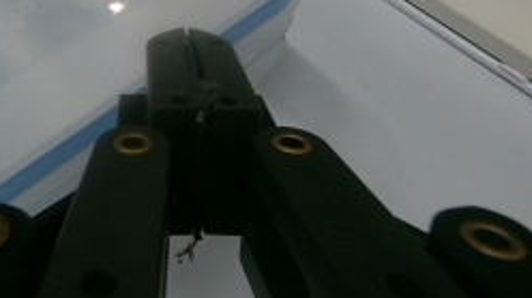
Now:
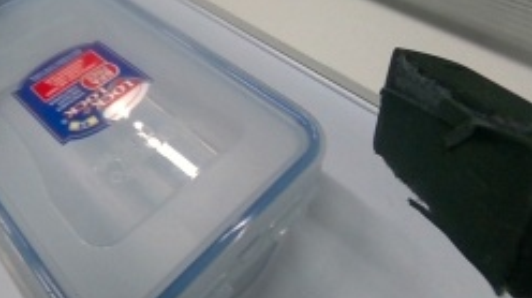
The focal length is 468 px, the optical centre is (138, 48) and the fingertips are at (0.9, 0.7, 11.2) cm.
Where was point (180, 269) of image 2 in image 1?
[67, 134]
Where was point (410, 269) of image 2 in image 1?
[375, 162]
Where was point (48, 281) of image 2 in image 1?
out of view
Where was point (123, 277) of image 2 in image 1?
out of view
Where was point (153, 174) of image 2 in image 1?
[49, 11]
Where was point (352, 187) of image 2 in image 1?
[325, 67]
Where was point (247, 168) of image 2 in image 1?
[183, 16]
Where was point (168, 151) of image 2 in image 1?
out of view
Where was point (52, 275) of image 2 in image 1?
out of view
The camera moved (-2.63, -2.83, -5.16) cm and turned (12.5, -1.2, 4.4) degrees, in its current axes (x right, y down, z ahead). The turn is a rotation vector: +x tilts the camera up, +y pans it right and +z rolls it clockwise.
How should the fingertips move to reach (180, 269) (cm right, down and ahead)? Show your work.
In image 1: (67, 134)
Lens distortion: small
Corrected for the turn = (67, 134) rotated by (-12.5, 1.2, -4.4) degrees = (84, 251)
Parallax in x = 84 - 180 = -96 px
Pixels from centre = 84 - 138 = -54 px
Depth = (focal length * move right - pixels from centre * move ahead) / parallax = (468 * (-2.63) - (-54) * (-5.16)) / (-96) = (-1230.84 - 278.64) / (-96) = -1509.48 / (-96) = 15.7 cm
Right of the camera = (x - centre x) * depth / focal length = (180 - 138) * 15.7 / 468 = 1.4 cm
Down from the camera = (y - centre y) * depth / focal length = (269 - 48) * 15.7 / 468 = 7.4 cm
From the fingertips = (right, down, depth) - fingertips = (1.4, 7.4, 15.7) - (0.9, 0.7, 11.2) = (0.5, 6.7, 4.5) cm
If I closed now, would that point be between the fingertips? no
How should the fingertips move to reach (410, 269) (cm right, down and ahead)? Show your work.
In image 1: (375, 162)
Lens distortion: small, but the shift is too small to rely on once the turn is undone
Estimated depth ≈ 20.7 cm
Right of the camera ≈ 12.2 cm
Down from the camera ≈ 9.9 cm
From the fingertips = (right, down, depth) - fingertips = (12.2, 9.9, 20.7) - (0.9, 0.7, 11.2) = (11.3, 9.2, 9.5) cm
If I closed now, would that point be between the fingertips? no
